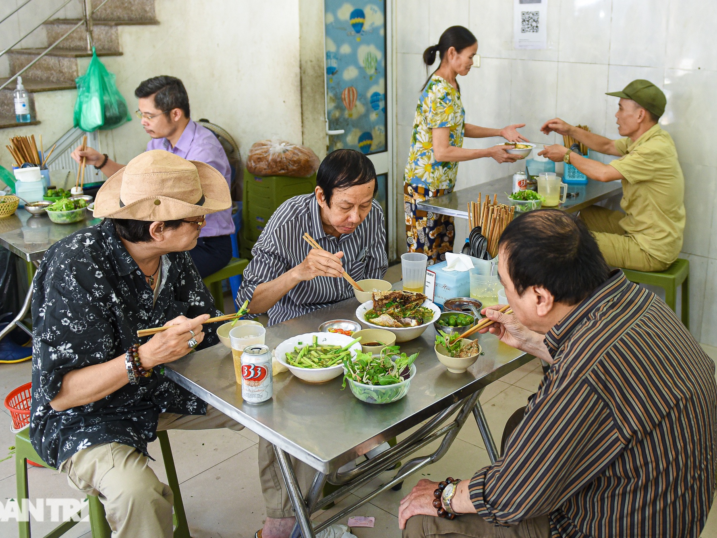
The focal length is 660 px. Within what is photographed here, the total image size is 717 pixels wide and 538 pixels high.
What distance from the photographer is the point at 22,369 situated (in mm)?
3766

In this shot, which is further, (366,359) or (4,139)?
(4,139)

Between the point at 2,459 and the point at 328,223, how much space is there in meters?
1.84

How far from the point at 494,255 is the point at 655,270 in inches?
67.5

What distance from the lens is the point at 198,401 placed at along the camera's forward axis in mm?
2250

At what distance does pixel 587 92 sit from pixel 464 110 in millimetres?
792

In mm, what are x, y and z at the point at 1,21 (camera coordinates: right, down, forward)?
(-2334, -1616, 4361)

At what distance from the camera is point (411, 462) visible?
244 centimetres

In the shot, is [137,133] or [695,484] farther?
[137,133]

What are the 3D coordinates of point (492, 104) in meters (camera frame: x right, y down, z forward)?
(0.94, -1.16, 4.61)

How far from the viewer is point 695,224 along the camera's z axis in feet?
12.8

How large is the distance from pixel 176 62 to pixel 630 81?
3.09 m

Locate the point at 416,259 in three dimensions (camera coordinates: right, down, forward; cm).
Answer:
(21, -3, 239)

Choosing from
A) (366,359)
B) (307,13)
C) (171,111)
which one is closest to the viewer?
(366,359)

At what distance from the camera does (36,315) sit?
6.14ft

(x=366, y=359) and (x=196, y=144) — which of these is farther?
(x=196, y=144)

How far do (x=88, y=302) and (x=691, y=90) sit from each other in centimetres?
342

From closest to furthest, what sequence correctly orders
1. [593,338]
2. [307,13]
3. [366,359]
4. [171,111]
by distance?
[593,338]
[366,359]
[171,111]
[307,13]

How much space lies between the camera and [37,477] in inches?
112

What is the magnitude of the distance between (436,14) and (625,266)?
2.29 metres

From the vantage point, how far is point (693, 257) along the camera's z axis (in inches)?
156

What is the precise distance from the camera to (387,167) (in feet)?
17.4

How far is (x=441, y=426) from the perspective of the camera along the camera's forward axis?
317 centimetres
